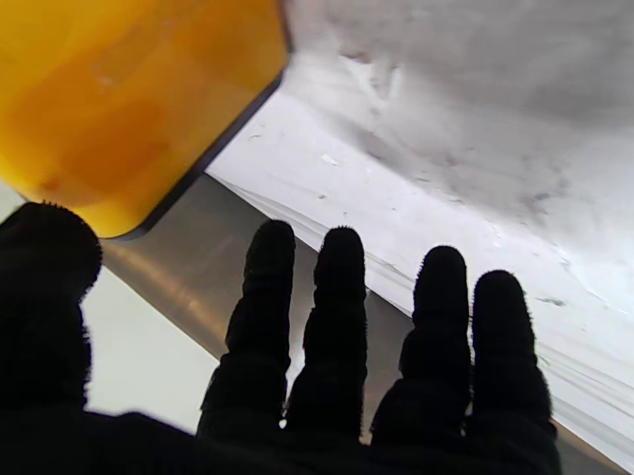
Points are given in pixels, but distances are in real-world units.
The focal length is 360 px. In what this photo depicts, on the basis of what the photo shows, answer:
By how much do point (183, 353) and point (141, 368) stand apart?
52 mm

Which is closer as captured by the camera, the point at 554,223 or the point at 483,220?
the point at 554,223

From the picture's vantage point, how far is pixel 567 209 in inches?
5.41

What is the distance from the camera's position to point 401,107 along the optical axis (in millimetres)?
148

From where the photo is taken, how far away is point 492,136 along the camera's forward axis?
0.131 metres

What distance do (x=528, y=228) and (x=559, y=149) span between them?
53 mm

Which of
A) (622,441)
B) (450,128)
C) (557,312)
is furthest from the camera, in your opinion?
(622,441)

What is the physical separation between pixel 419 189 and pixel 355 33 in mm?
87

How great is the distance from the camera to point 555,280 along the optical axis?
0.183 meters

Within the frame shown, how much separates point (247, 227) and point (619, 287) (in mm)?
412

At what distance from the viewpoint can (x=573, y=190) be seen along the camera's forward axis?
0.128 meters

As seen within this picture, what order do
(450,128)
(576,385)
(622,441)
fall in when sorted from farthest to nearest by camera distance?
1. (622,441)
2. (576,385)
3. (450,128)

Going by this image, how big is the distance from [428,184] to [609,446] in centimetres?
42.6

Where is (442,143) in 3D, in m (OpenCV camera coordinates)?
(0.052, -0.039, 0.151)

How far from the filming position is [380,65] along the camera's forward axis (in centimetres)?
13.6

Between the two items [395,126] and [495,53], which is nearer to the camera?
[495,53]

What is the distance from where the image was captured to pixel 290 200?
14.26 inches

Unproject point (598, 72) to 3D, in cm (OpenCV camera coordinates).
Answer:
(7.1, -4.2, 9.2)

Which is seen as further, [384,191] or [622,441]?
[622,441]

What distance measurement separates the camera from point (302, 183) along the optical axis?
297mm

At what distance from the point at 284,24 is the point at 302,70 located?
2.3cm

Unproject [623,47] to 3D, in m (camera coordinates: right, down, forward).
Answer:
(0.071, -0.044, 0.084)

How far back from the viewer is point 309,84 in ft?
0.569
